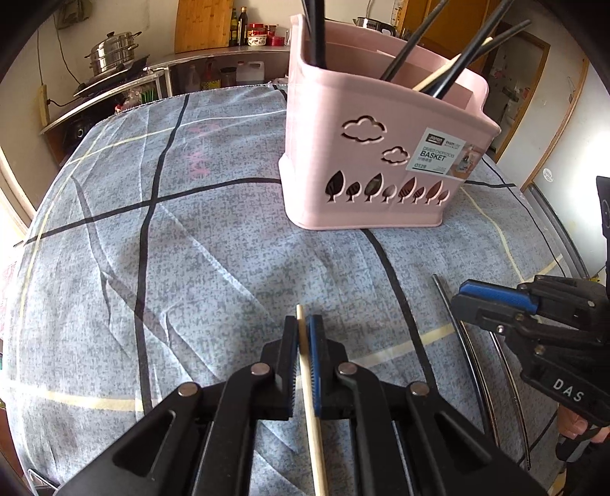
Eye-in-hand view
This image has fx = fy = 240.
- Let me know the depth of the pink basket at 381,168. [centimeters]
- around 13.0 cm
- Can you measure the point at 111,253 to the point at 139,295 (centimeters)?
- around 4.9 cm
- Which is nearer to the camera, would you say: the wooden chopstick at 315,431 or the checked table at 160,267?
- the wooden chopstick
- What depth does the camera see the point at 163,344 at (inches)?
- around 4.2 in
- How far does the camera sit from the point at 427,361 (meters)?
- around 0.119 m
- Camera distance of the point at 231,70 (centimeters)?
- around 92.0 cm
